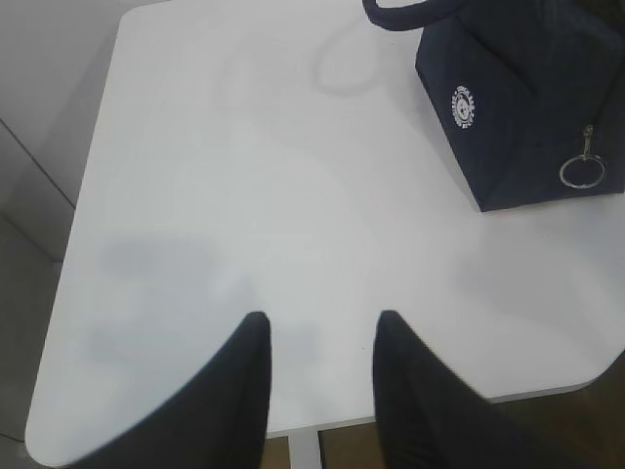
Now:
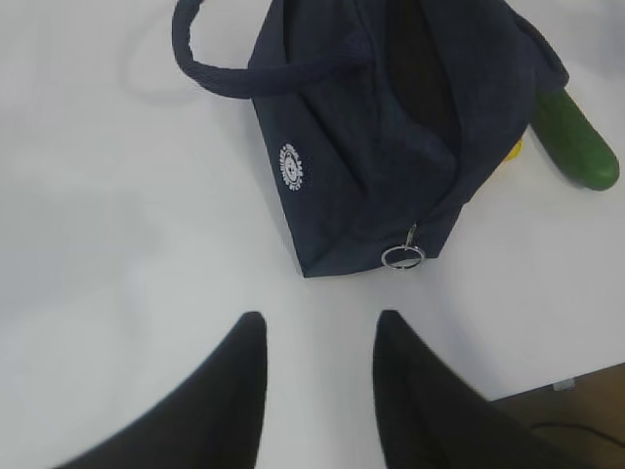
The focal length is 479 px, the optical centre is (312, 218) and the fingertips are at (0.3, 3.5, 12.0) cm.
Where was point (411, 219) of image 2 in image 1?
[586, 120]
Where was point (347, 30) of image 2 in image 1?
out of view
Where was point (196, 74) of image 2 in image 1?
[380, 18]
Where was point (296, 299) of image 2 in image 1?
[474, 232]
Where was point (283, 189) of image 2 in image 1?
[456, 133]
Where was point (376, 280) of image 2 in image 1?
[557, 216]
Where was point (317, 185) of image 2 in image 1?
[489, 108]
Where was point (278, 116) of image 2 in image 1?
[448, 66]
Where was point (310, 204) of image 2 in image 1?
[482, 132]
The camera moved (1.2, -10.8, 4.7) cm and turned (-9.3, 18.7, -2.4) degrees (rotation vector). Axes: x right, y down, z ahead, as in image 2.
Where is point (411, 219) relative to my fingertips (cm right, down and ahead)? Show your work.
Same point in image 1: (586, 120)
Lens distortion: small
Without the rotation = (586, 120) rotated by (9.3, -18.7, 2.4) degrees = (417, 60)
Disparity in y = 60 - 219 = -159 px
Pixels from centre = 60 - 218 = -158 px
Depth = (focal length × move down - pixels from centre × move ahead) / disparity = (479 × (-10.8) - (-158) × 4.7) / (-159) = (-5173.2 - (-742.6)) / (-159) = -4430.6 / (-159) = 27.9 cm
Right of the camera = (x - centre x) × depth / focal length = (411 - 312) × 27.9 / 479 = 5.8 cm
Down from the camera = (y - centre y) × depth / focal length = (219 - 218) × 27.9 / 479 = 0.1 cm
From the fingertips = (right, down, depth) - fingertips = (5.8, 0.1, 27.9) - (0.3, 3.5, 12.0) = (5.5, -3.4, 15.9) cm
Would closing now pinch that exact spot? no
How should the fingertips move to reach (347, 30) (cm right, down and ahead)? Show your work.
Same point in image 1: out of view, so can't triangulate
Depth ≈ 25.9 cm
Right of the camera = (x - centre x) × depth / focal length = (347 - 312) × 25.9 / 479 = 1.9 cm
Down from the camera = (y - centre y) × depth / focal length = (30 - 218) × 25.9 / 479 = -10.2 cm
From the fingertips = (right, down, depth) - fingertips = (1.9, -10.2, 25.9) - (0.3, 3.5, 12.0) = (1.6, -13.7, 13.9) cm
Would closing now pinch that exact spot? no
